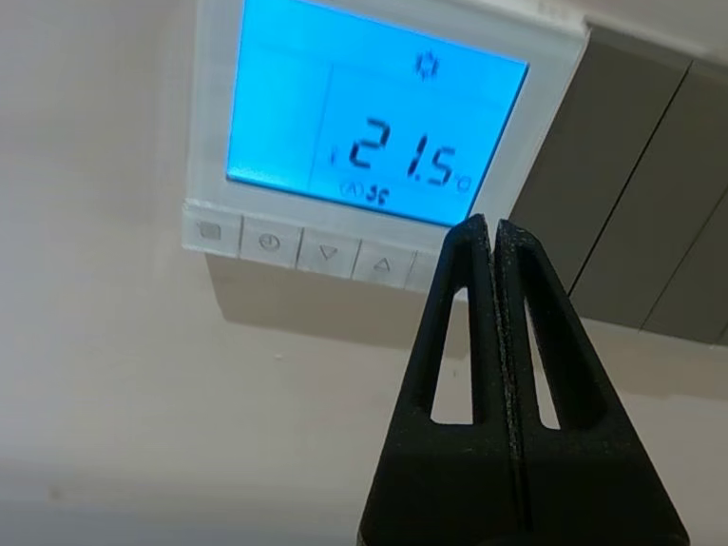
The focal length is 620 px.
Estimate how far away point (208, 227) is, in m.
0.17
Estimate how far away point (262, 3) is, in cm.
13.3
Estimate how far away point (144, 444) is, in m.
0.26
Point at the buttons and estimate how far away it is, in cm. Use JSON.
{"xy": [327, 253], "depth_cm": 17.6}
